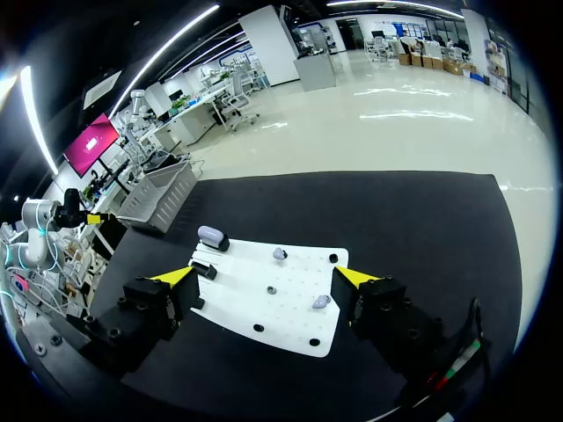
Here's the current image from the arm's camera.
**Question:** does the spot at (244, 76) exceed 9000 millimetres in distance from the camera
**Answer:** No

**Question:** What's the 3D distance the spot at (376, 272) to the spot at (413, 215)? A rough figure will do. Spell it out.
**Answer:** One hundred nineteen millimetres

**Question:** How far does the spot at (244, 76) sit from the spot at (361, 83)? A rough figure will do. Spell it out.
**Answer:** Three thousand three hundred six millimetres

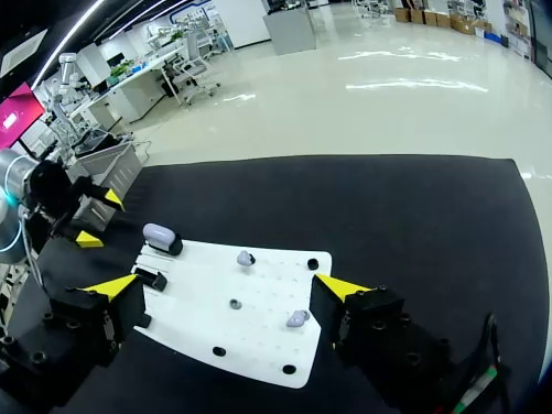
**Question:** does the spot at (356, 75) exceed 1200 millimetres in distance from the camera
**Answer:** Yes

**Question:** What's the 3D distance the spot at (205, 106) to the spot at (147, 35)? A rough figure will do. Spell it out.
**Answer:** Three thousand four hundred nineteen millimetres

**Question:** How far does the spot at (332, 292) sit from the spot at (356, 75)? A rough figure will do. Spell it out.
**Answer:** Two thousand seven hundred forty-seven millimetres

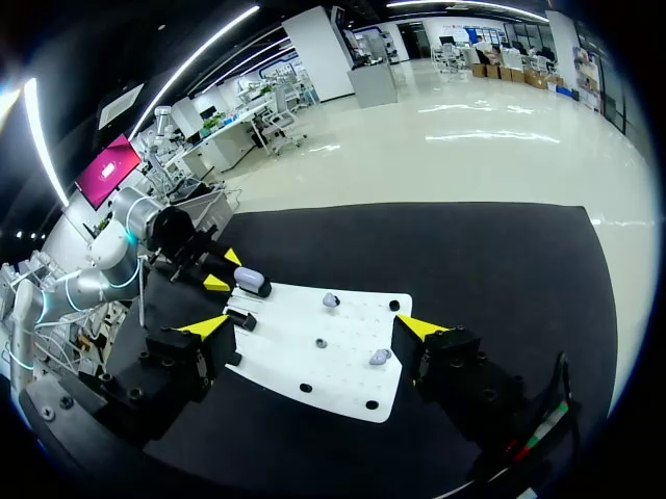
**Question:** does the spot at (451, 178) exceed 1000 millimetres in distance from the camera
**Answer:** Yes

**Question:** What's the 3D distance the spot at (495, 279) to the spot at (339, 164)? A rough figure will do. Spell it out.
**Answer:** Two thousand one hundred fifty-six millimetres

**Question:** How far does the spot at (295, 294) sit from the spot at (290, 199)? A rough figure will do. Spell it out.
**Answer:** One thousand eight hundred fifty-four millimetres

